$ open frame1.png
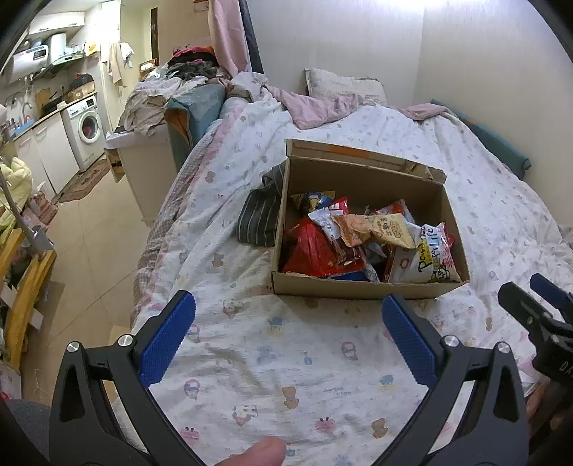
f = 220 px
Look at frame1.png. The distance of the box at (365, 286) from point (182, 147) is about 20 inches.
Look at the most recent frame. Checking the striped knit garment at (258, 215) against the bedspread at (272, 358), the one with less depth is the bedspread.
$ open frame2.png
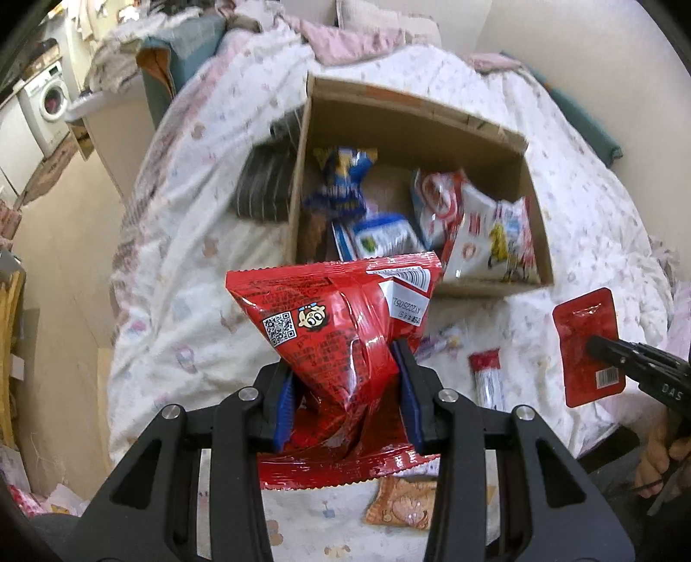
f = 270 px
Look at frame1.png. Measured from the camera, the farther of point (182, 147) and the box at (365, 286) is point (182, 147).
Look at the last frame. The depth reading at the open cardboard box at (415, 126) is 10 inches.
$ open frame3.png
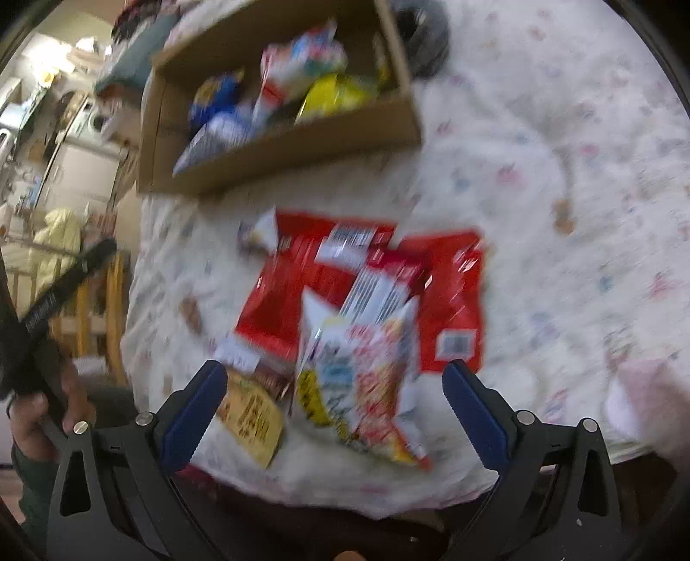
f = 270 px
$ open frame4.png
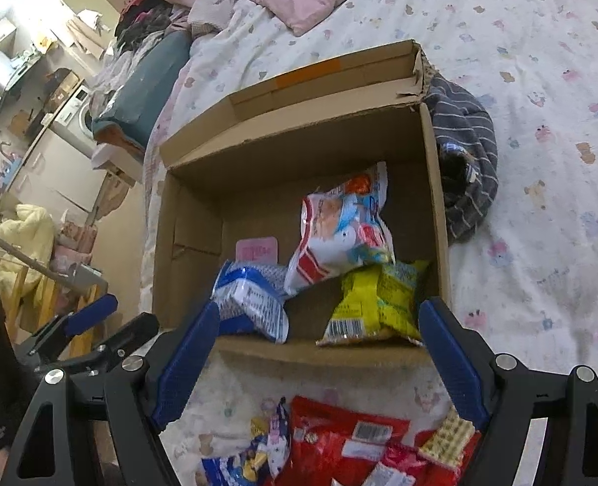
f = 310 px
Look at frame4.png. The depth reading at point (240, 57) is 23 inches.
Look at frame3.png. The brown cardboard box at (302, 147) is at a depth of 7 inches.
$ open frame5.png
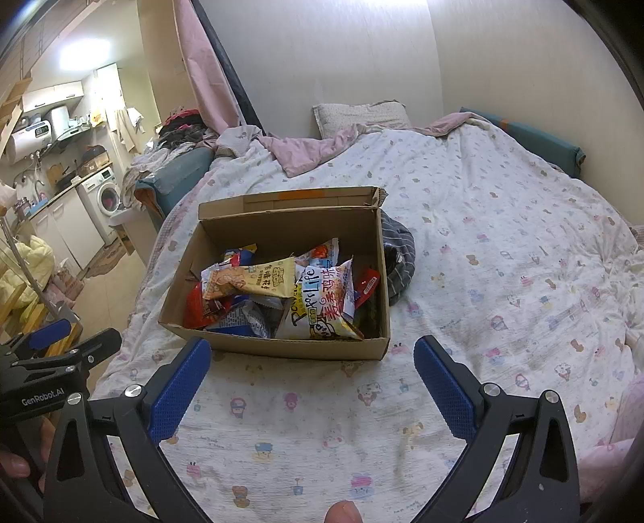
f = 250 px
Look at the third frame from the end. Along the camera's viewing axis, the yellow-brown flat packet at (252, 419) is 7 inches out.
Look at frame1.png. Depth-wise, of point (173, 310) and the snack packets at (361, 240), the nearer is point (173, 310).
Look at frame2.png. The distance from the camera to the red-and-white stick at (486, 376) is 10 inches.
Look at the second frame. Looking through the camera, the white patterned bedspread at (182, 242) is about 11 inches away.
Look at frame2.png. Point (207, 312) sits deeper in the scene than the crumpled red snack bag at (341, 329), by 6 inches.
